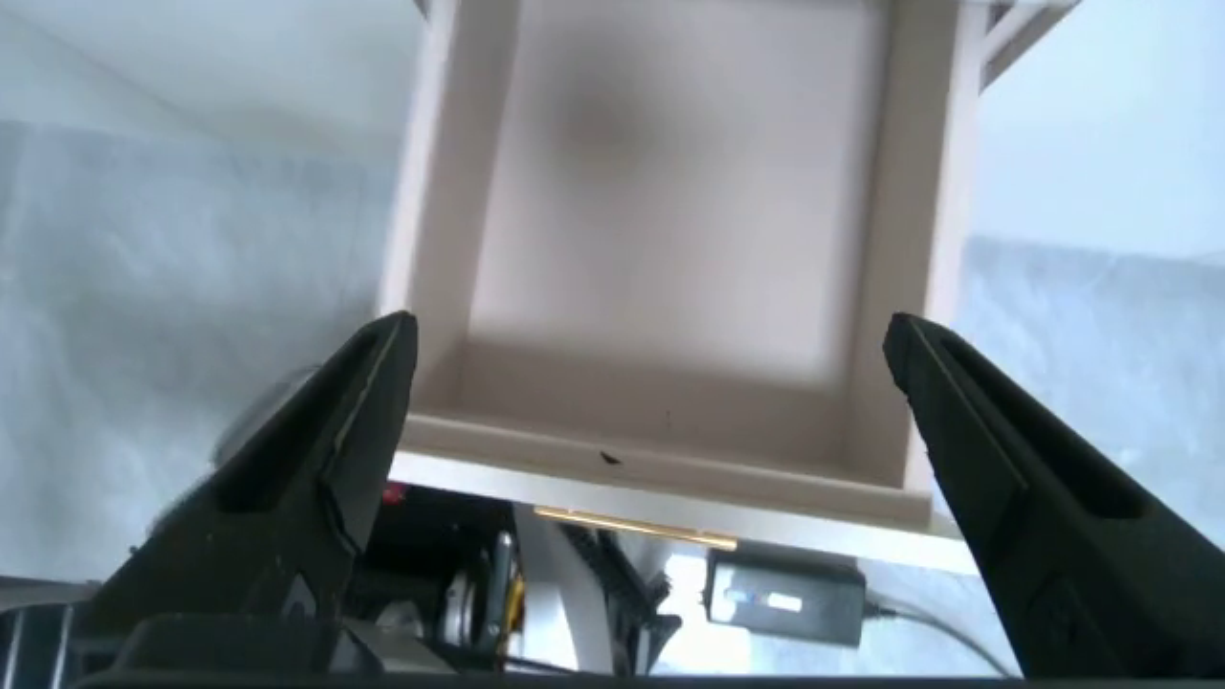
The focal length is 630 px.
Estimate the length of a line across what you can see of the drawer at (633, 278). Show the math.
Actual size ≈ 36.0 cm
Edge pixels: (386, 272), (954, 286)
Size in pixels = √((954 − 386)² + (286 − 272)²) = 568 px
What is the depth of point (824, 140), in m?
0.523
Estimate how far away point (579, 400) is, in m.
0.533
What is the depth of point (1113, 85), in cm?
39.6
